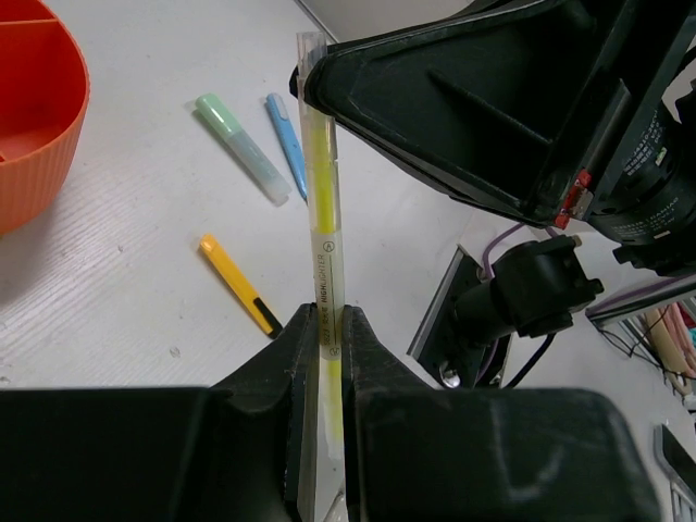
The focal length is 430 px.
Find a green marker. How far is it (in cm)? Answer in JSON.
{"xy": [274, 185], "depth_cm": 40.4}
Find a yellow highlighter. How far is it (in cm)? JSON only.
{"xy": [215, 255], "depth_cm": 33.3}
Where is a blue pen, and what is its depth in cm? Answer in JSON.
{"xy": [274, 102], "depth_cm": 45.1}
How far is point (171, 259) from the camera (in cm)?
31.9
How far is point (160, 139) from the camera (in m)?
0.358
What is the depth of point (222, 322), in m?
0.322
